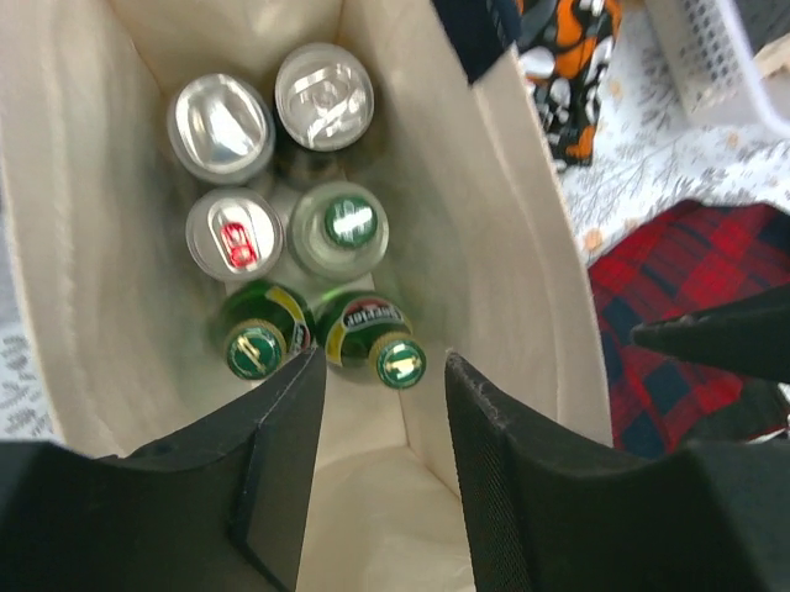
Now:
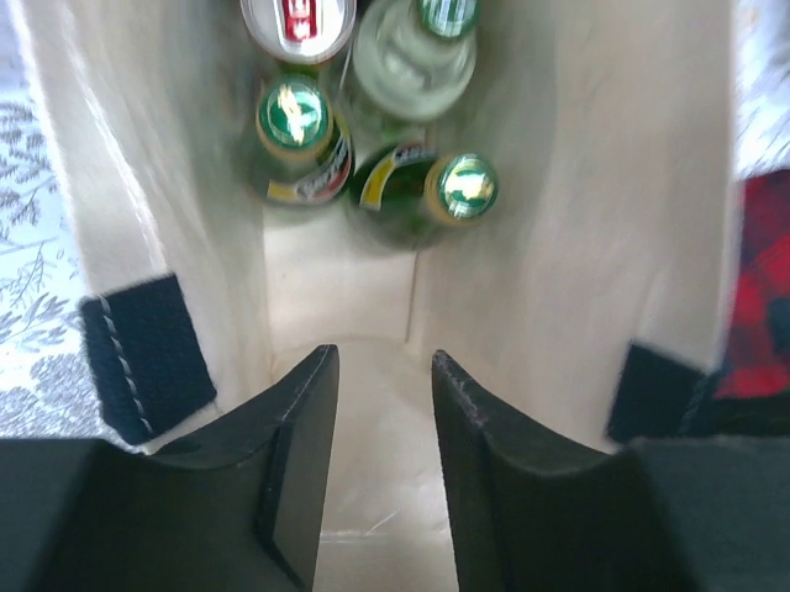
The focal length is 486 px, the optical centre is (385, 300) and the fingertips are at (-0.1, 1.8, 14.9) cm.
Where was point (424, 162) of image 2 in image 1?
[369, 327]
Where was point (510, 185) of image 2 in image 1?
[446, 318]
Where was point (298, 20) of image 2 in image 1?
[238, 248]
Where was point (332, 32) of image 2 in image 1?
[268, 250]
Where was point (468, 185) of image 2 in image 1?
[402, 365]
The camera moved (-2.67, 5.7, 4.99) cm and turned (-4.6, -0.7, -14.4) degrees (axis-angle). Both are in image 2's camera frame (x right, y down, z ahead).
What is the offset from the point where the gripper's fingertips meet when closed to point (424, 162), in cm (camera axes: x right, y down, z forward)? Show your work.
Match in image 1: (369, 327)
Lens distortion: small
Without the rotation = (369, 327) rotated by (4.6, 0.7, 14.4) degrees = (374, 284)
Shift in y = 284 - 162 = 122 px
Pixels from centre = 284 - 300 = -16 px
Depth = (focal length * move down - pixels from centre * move ahead) / shift = (486 * 5.7 - (-16) * 4.99) / 122 = (2770.2 - (-79.84)) / 122 = 2850.04 / 122 = 23.4 cm
Right of the camera = (x - centre x) * depth / focal length = (424 - 385) * 23.4 / 486 = 1.9 cm
Down from the camera = (y - centre y) * depth / focal length = (162 - 300) * 23.4 / 486 = -6.6 cm
Offset = (right, down, depth) - fingertips = (1.9, -6.6, 23.4) - (-0.1, 1.8, 14.9) = (2.0, -8.4, 8.5) cm
Between the fingers? no
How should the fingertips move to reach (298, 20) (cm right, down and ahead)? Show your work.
Match in image 1: (238, 248)
Lens distortion: small
Without the rotation = (238, 248) rotated by (4.6, 0.7, 14.4) degrees = (265, 174)
Shift in y = 174 - 20 = 154 px
Pixels from centre = 174 - 300 = -126 px
Depth = (focal length * move down - pixels from centre * move ahead) / shift = (486 * 5.7 - (-126) * 4.99) / 154 = (2770.2 - (-628.74)) / 154 = 3398.94 / 154 = 22.1 cm
Right of the camera ≈ -4.0 cm
Down from the camera ≈ -12.9 cm
Offset = (right, down, depth) - fingertips = (-4.0, -12.9, 22.1) - (-0.1, 1.8, 14.9) = (-3.9, -14.7, 7.2) cm
Between the fingers? no
